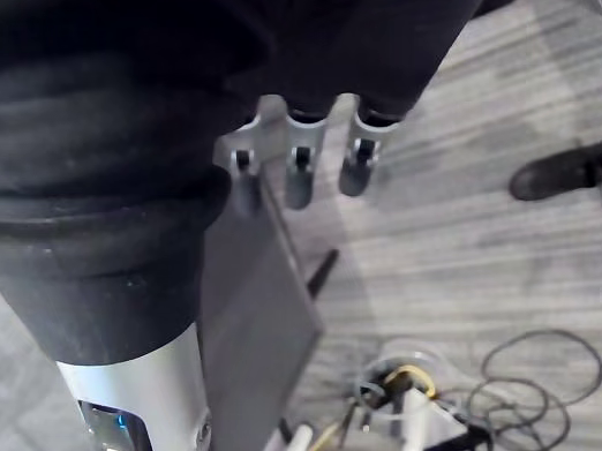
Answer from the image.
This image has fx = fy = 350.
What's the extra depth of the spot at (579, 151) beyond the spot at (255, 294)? 7.5 centimetres
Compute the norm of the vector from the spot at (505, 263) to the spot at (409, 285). 18.7 centimetres
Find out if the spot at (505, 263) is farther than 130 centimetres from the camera no
